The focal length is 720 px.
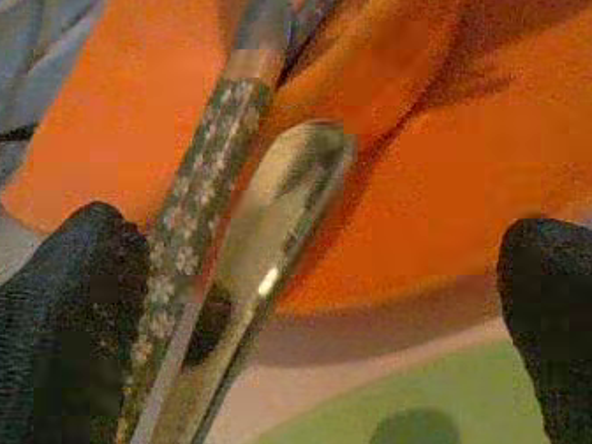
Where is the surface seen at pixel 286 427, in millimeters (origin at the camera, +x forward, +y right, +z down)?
(158, -2, 45)

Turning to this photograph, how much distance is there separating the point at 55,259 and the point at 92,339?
1.1 cm

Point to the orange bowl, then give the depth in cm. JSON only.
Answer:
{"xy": [436, 32], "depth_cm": 18.1}

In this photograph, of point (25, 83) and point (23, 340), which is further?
point (25, 83)

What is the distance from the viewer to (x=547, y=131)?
0.16 metres

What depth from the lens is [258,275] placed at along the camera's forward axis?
0.345 ft

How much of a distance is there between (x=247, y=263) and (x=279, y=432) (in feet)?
0.21

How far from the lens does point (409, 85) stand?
18.5 centimetres

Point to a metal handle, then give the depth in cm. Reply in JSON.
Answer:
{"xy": [268, 210], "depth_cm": 11.0}

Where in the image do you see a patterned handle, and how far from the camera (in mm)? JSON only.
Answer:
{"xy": [198, 192], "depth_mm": 131}

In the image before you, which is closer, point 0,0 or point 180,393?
point 180,393

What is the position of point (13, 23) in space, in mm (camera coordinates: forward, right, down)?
(401, -163, -114)

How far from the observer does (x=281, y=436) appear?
0.16 meters

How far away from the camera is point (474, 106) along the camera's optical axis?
0.603 feet

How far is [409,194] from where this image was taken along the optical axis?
0.18 m

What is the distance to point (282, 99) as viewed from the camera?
137mm

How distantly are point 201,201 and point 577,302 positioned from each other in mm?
69

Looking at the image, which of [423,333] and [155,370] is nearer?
[155,370]

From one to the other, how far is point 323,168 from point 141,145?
0.13 meters

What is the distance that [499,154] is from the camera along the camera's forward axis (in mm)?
166
